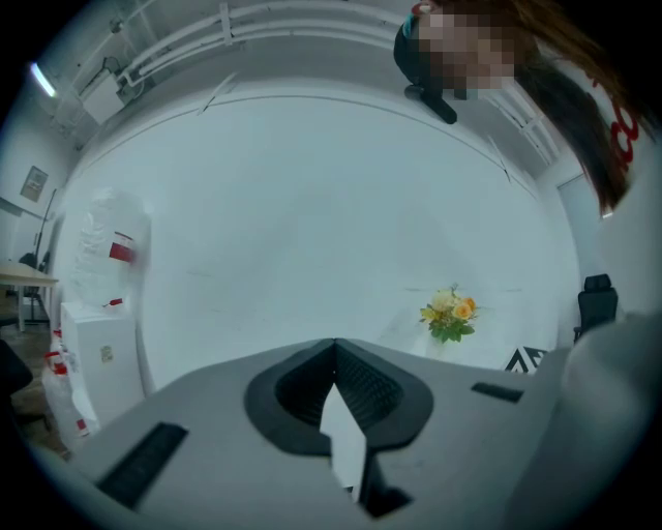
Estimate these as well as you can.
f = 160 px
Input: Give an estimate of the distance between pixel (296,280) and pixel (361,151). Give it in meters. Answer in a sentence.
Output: The straight-line distance between pixel (296,280) and pixel (361,151) is 0.600 meters.
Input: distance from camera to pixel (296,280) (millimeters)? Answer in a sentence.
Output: Pixel (296,280) lies at roughly 463 millimeters from the camera.
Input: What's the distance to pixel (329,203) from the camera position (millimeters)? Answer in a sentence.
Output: The z-distance from the camera to pixel (329,203) is 521 millimeters.
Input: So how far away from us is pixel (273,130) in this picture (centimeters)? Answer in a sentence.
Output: The z-distance from the camera to pixel (273,130) is 55.3 centimeters.
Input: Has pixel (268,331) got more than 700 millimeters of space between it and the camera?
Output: no
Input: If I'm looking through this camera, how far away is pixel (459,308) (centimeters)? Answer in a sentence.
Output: In this image, the depth of pixel (459,308) is roughly 28.7 centimeters.
